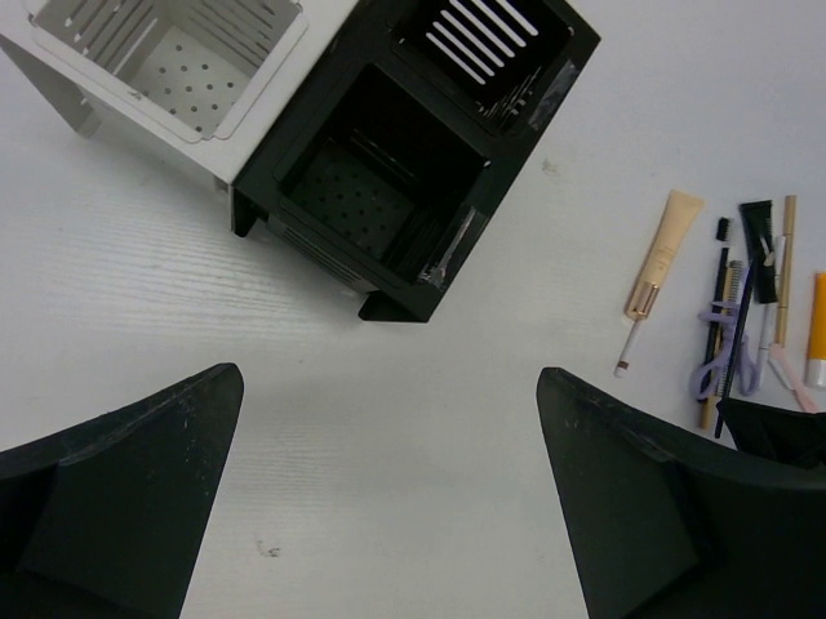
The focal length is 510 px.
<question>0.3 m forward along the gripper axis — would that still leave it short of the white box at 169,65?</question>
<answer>no</answer>
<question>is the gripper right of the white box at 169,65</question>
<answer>yes</answer>
